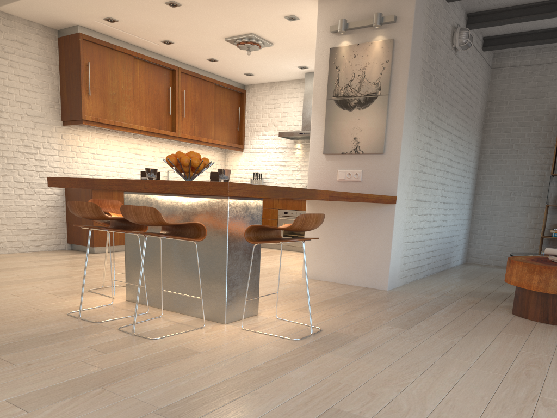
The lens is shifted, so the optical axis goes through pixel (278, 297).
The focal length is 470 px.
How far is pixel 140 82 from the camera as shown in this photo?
266 inches

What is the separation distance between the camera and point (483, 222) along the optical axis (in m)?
7.22

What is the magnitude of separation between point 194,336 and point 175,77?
569 centimetres

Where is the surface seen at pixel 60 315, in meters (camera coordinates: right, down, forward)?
(-1.48, 0.12, 3.22)

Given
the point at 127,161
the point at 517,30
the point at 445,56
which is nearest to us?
the point at 445,56

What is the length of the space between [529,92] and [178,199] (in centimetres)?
583

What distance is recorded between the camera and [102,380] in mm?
2156

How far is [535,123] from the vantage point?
6657mm

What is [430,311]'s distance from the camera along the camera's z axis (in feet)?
12.8

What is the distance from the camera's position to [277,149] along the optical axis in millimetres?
8378

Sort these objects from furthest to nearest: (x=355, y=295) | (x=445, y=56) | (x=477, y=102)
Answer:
(x=477, y=102), (x=445, y=56), (x=355, y=295)

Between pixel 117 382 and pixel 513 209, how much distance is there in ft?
21.7

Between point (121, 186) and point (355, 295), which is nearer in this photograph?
point (121, 186)

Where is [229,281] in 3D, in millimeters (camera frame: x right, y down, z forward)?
(-324, -105, 3154)

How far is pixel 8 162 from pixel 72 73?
4.55 ft

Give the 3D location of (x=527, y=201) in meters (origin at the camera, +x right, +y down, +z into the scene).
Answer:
(3.59, -1.38, 6.85)

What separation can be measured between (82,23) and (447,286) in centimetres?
533

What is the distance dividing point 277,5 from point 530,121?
4.01 meters

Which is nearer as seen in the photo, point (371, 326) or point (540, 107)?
point (371, 326)

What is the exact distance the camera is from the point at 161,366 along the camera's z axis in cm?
237

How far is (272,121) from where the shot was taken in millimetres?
8351

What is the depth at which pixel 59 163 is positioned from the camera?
635 cm

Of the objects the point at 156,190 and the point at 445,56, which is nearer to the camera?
the point at 156,190
